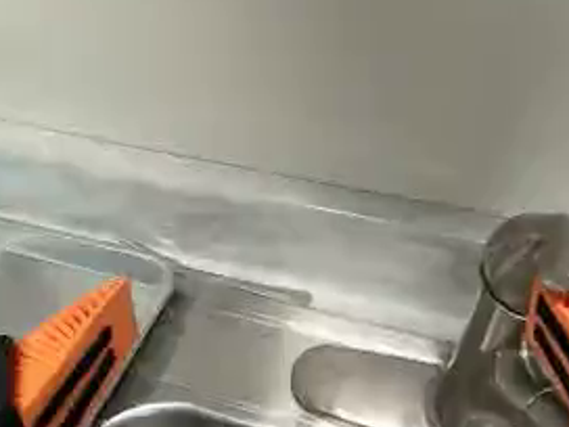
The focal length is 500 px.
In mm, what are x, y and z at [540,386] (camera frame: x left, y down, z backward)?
(-110, 74, -210)

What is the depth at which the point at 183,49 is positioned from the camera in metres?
0.330

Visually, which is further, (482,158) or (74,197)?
(74,197)

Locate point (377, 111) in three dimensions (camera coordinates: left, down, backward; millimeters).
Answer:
(-61, -66, -315)

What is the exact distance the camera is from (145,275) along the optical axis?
42.8 cm

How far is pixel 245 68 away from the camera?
325 millimetres

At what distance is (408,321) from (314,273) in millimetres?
84

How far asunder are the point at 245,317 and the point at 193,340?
4.3 centimetres

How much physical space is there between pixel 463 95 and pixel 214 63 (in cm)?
16.3

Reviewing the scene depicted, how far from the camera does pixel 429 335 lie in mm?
387

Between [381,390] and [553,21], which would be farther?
[381,390]

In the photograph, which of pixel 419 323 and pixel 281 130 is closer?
pixel 281 130

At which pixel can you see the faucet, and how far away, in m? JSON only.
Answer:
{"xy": [473, 375], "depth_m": 0.278}

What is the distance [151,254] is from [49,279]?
8.8 cm

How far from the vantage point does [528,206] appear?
12.99 inches

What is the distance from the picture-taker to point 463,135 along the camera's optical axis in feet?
1.005

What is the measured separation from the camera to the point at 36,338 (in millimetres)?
151

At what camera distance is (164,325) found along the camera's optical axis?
0.408 metres
